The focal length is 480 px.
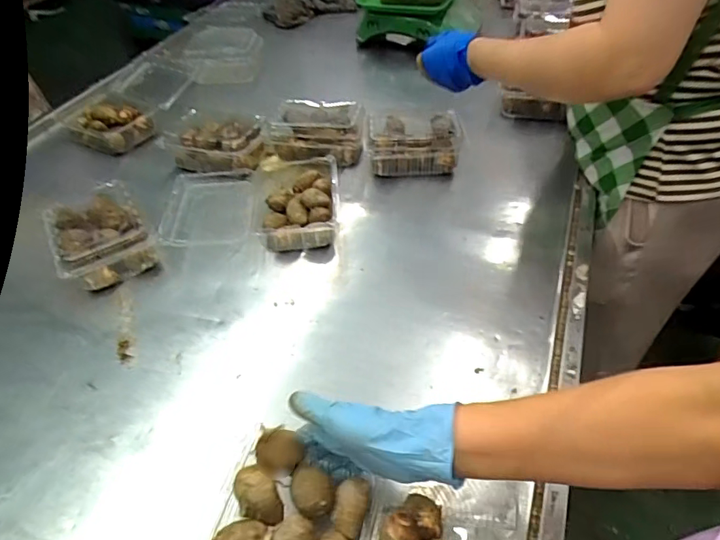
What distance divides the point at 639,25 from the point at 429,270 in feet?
1.211

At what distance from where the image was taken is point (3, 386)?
577 millimetres

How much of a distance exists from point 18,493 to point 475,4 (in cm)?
135.7

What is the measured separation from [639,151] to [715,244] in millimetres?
194

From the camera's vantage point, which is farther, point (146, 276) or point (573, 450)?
point (146, 276)

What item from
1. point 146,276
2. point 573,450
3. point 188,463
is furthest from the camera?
point 146,276

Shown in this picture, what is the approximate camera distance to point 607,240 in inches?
28.29

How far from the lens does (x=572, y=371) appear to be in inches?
20.85

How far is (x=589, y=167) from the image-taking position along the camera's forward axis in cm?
73.5

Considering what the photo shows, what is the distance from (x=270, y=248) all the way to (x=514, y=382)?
388mm

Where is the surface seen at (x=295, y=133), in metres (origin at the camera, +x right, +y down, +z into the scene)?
(-0.111, -0.235, 0.825)

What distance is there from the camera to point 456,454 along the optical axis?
1.218ft

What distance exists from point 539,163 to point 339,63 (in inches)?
22.67

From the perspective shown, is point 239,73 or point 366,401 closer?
point 366,401

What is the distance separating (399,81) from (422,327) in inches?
29.87

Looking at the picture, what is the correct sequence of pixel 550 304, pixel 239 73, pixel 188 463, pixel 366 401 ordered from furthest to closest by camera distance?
pixel 239 73
pixel 550 304
pixel 366 401
pixel 188 463

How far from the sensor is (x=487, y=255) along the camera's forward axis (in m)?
0.715

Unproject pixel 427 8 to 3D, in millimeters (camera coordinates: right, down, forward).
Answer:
(154, -597, 1089)

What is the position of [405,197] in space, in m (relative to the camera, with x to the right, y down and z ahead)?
(0.075, -0.121, 0.794)

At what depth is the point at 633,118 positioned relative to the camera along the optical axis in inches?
25.31

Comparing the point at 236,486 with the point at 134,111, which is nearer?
the point at 236,486

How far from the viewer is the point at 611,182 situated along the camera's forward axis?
694 mm

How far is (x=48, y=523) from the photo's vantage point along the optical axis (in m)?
0.465
